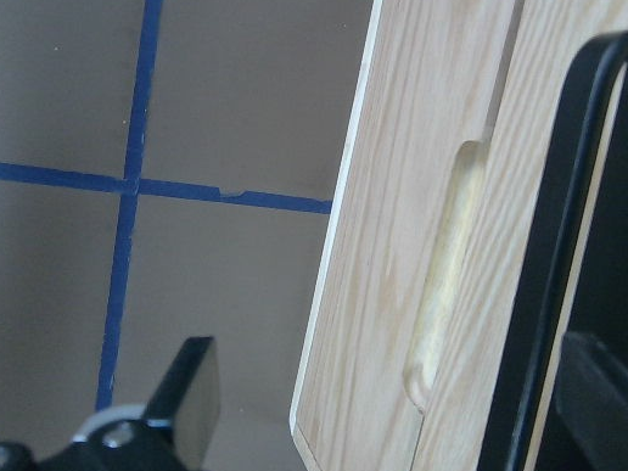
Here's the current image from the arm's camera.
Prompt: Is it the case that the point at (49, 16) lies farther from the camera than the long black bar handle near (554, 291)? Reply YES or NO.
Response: YES

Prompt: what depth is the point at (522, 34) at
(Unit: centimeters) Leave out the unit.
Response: 22.1

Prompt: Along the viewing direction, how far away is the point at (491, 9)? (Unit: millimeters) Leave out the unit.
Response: 242

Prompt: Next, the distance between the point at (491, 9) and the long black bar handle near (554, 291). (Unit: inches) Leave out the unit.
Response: 5.8

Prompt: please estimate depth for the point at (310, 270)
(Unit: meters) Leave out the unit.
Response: 0.405

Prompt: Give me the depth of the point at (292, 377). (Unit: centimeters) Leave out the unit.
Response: 42.1

